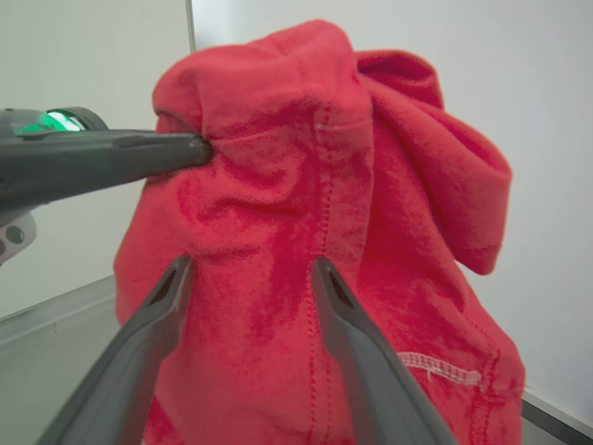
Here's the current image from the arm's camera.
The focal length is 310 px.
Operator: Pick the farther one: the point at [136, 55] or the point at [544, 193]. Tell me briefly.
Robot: the point at [136, 55]
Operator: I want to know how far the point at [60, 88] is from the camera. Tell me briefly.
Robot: Depth: 63.1 centimeters.
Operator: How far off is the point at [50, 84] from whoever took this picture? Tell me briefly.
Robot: I'd estimate 61.3 centimeters.
